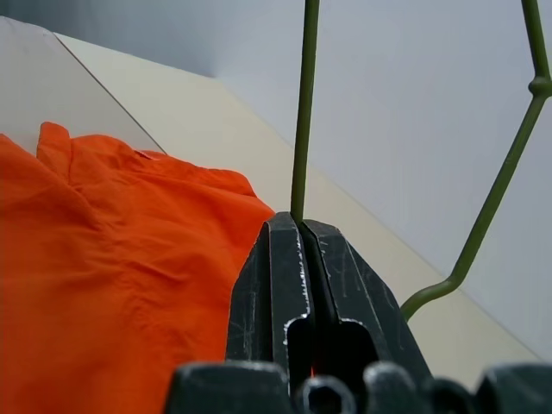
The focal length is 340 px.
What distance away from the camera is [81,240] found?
0.232 meters

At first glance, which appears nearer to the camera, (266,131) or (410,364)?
(410,364)

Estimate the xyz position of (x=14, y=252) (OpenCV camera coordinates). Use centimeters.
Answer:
(-15.6, 2.8, 20.4)

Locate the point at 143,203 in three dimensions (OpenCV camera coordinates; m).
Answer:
(-0.115, -0.002, 0.304)

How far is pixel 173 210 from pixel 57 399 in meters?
0.183

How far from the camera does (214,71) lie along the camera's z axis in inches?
32.09

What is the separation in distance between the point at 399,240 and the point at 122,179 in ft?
1.602

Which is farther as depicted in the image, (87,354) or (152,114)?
(152,114)

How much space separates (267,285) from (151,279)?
19.1cm

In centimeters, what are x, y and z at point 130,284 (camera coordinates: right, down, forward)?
(-9.3, 5.1, 22.3)

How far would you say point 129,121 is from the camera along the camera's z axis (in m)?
0.468

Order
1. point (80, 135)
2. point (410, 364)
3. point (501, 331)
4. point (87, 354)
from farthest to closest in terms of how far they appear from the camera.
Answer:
1. point (501, 331)
2. point (80, 135)
3. point (87, 354)
4. point (410, 364)

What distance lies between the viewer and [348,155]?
663mm

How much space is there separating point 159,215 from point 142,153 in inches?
4.17

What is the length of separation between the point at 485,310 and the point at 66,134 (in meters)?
0.657

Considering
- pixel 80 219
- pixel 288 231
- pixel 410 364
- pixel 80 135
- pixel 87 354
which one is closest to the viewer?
pixel 410 364

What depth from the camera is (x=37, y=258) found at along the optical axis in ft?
0.685

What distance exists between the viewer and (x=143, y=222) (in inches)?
11.06

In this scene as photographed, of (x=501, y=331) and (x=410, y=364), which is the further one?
(x=501, y=331)

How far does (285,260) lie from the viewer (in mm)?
68

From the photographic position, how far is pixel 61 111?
392mm

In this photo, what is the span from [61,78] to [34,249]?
344 millimetres

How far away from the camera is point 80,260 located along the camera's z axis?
0.721 feet
